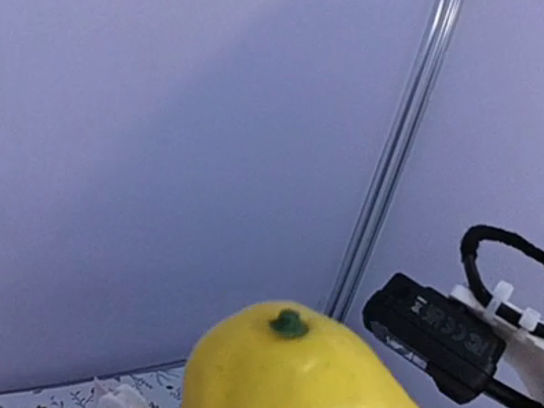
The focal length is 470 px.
depth reading for the surface at column 116, row 265 (millimetres) = 538
depth reading for the surface at column 378, row 230 (millimetres) = 782
depth reading for the surface at column 442, row 43 (millimetres) = 677
